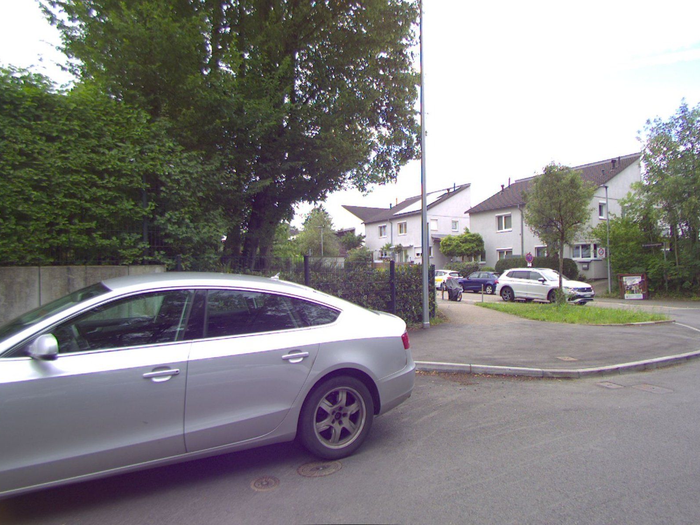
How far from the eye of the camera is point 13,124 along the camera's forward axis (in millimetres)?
5572

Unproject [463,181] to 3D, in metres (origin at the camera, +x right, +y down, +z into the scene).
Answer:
(12.59, -8.61, 47.64)

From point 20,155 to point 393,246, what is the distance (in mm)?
38422

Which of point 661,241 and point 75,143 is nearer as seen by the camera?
point 75,143

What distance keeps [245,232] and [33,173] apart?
13.6ft

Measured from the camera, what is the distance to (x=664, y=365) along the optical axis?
6.72m

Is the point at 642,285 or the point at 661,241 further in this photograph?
the point at 661,241

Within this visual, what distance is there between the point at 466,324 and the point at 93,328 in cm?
845

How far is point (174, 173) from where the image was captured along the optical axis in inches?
250

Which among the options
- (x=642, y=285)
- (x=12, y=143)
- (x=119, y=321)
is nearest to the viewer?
(x=119, y=321)

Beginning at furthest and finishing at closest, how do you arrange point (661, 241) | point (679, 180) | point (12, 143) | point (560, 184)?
point (661, 241) → point (679, 180) → point (560, 184) → point (12, 143)

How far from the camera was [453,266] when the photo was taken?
114 ft

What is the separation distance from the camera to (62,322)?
262 cm

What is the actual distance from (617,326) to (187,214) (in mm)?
9893

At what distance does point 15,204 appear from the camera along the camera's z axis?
5336 mm

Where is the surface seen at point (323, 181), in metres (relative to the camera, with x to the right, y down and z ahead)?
(-0.61, -1.83, 10.16)

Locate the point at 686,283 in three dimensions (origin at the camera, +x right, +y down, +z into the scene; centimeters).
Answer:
(1787, 106, 2270)

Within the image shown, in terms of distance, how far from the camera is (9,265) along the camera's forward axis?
5.34 meters

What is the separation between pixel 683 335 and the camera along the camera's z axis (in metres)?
9.32

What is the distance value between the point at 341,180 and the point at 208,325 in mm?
5858

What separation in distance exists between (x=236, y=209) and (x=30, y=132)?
159 inches

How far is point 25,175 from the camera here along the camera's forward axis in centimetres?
548

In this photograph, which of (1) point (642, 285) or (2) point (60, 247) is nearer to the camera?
(2) point (60, 247)
